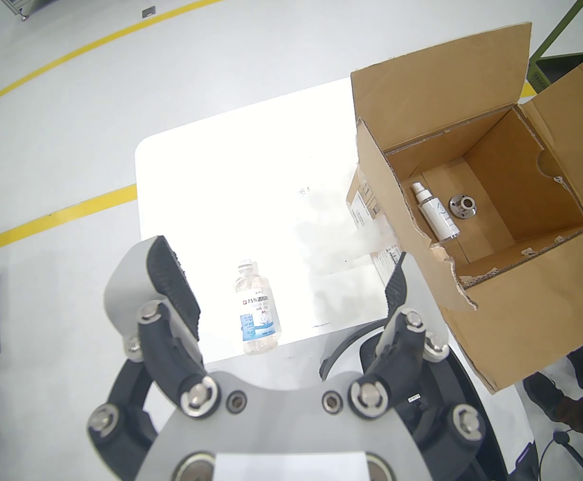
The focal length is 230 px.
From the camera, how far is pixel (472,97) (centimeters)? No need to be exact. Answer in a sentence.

Pixel (472,97) has a depth from the camera of 34cm.

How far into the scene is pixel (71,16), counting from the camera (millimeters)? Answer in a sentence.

The camera sees pixel (71,16) at a depth of 1473mm.

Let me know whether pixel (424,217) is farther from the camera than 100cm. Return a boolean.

False

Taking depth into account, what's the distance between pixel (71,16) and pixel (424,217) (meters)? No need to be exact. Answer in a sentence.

The direct distance between pixel (71,16) and pixel (424,217) works out to 2.81m.

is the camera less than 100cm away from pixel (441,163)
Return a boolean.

True

